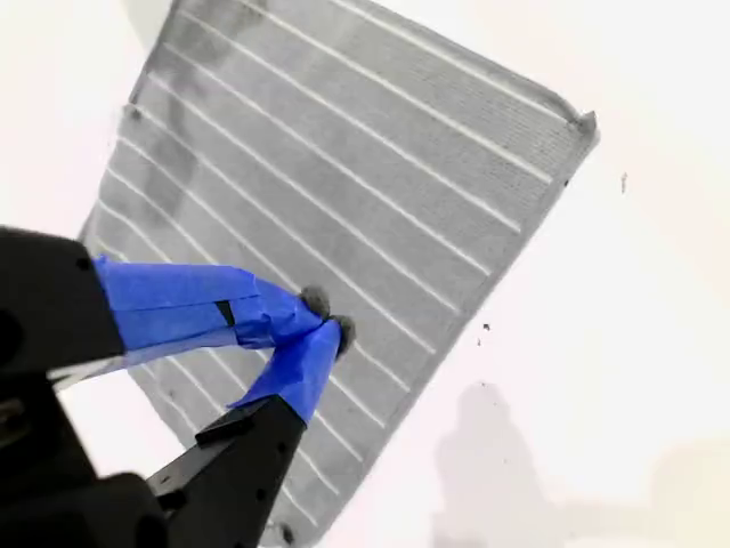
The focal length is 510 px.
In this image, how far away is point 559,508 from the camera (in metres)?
0.23

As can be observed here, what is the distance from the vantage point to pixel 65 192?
1.213 ft

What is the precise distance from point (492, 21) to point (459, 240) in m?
0.10

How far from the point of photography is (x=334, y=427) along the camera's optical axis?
277mm

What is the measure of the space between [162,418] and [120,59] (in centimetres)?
24.1

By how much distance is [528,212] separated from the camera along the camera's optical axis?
23.8 centimetres

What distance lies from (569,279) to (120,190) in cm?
29.1

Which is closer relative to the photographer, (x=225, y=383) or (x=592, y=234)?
(x=592, y=234)

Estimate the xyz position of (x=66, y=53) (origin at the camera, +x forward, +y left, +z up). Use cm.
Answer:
(37.0, 21.7, 15.8)

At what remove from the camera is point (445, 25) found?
258mm

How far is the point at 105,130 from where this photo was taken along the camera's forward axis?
358mm

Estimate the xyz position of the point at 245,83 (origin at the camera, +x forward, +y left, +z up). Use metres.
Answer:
(0.312, 0.074, 0.114)

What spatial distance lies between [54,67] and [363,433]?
1.116 feet

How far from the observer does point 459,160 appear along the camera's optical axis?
0.25 metres

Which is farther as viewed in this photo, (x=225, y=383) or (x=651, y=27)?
(x=225, y=383)

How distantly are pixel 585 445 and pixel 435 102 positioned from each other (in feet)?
0.57

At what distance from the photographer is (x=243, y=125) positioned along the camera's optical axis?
31.1 cm

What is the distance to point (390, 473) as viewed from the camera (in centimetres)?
26.4

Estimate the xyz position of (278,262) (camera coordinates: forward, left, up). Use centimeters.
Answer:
(29.5, 5.2, 0.7)

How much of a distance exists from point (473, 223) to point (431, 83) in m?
0.07
